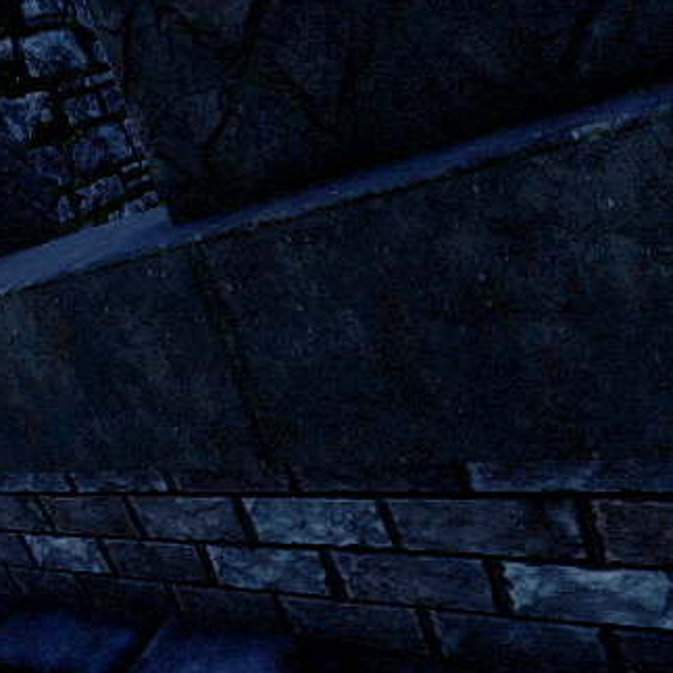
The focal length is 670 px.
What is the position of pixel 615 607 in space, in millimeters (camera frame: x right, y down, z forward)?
(508, 505, 1288)

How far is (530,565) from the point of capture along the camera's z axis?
1.32 m

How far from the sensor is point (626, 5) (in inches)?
44.3

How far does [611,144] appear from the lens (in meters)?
0.96

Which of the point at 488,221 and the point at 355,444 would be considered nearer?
the point at 488,221

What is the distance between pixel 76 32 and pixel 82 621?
596 cm

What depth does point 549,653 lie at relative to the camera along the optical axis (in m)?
1.40

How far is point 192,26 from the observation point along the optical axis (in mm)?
1388

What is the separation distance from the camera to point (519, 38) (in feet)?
3.92

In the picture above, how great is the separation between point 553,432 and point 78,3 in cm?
678

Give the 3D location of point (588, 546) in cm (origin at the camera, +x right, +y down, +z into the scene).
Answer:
(45, 38, 125)

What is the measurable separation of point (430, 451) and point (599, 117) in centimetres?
62

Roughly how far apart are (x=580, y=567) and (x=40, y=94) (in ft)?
19.7

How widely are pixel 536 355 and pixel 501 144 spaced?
338mm

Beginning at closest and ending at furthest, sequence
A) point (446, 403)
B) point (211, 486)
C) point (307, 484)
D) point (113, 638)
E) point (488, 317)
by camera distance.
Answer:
point (488, 317)
point (446, 403)
point (307, 484)
point (211, 486)
point (113, 638)

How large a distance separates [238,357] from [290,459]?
253 mm

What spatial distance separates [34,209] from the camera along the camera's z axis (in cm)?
322

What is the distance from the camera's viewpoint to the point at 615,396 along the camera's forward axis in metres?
1.11

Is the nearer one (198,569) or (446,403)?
(446,403)

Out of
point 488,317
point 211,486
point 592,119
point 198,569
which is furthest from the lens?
point 198,569

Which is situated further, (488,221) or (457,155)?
(457,155)

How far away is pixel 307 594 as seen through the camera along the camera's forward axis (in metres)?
1.61

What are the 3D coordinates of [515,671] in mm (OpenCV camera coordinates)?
(371, 713, 1441)
